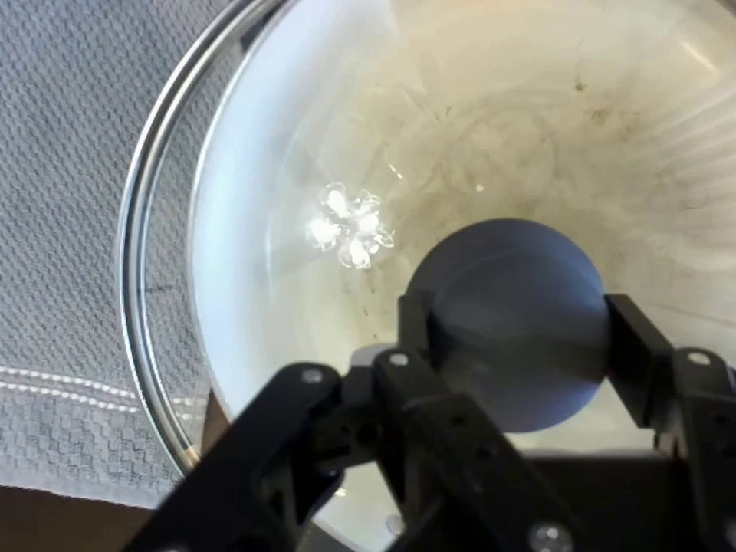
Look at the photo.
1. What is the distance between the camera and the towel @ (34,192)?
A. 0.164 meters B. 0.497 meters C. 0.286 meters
C
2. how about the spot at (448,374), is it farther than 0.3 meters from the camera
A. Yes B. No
B
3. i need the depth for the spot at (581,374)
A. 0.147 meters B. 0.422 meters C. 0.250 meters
A
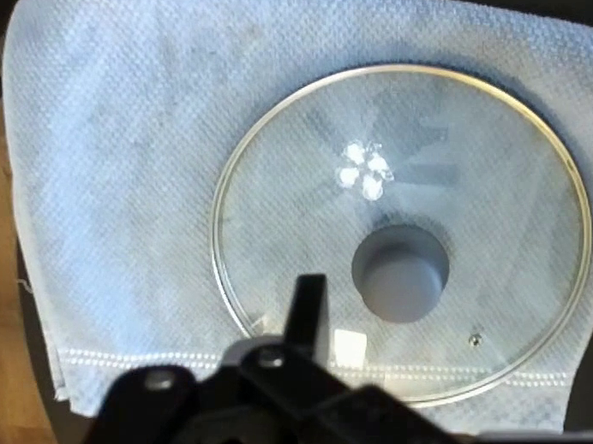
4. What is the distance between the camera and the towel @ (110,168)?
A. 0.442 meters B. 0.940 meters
A
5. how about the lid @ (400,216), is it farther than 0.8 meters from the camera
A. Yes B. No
B
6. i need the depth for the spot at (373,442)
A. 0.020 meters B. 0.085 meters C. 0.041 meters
B
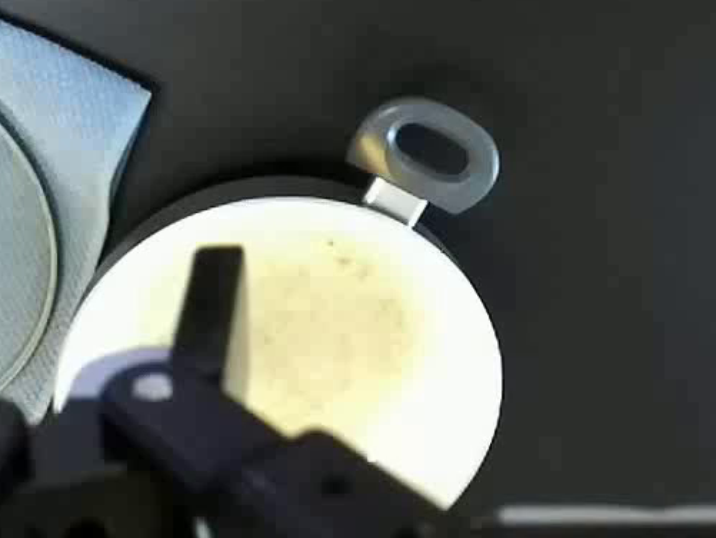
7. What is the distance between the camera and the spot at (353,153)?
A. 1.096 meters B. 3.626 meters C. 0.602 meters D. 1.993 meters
C
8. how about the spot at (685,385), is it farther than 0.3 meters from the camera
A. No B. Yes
B
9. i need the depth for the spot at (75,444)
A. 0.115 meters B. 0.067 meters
A
